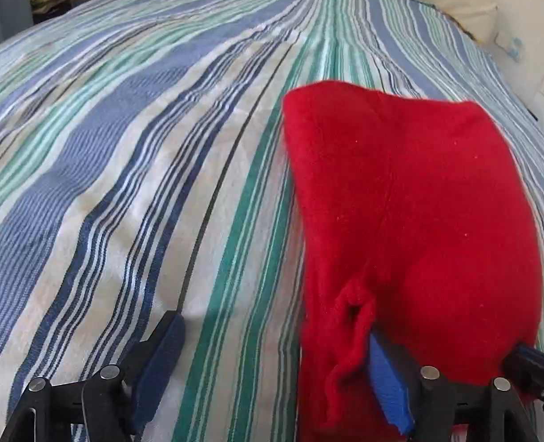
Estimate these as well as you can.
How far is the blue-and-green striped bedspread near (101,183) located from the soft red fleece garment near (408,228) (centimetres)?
Roughly 15.6 centimeters

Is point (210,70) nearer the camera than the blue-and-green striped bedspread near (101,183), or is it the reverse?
The blue-and-green striped bedspread near (101,183)

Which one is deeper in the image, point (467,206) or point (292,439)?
Point (467,206)

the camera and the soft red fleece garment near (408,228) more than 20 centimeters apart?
No

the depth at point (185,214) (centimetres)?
Roughly 12.1 centimeters

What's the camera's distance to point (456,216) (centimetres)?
Roughly 12.5 centimeters

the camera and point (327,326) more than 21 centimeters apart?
No

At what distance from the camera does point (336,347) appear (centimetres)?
Roughly 9.0 centimeters

